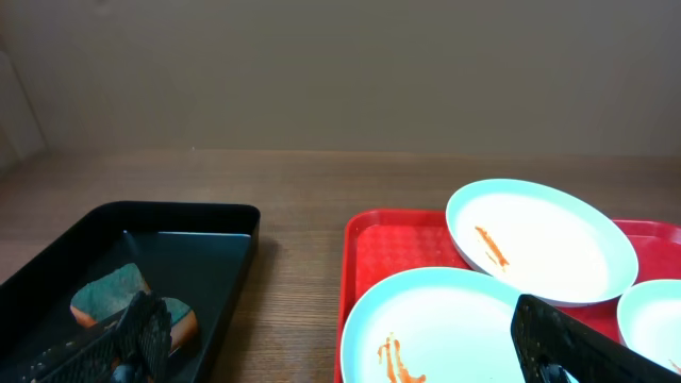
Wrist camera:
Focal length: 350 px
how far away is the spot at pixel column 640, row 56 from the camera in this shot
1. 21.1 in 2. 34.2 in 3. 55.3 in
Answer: 1. 21.1 in
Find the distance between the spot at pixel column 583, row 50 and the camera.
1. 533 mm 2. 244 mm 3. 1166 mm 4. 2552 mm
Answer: 1. 533 mm
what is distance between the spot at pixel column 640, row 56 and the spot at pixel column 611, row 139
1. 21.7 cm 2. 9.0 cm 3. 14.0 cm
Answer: 3. 14.0 cm
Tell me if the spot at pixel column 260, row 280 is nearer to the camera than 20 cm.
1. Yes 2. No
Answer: 2. No
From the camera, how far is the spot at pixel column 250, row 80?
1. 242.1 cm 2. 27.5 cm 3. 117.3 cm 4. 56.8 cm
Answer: 4. 56.8 cm
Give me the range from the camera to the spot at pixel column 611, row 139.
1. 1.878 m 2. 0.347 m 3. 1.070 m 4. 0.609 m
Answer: 4. 0.609 m
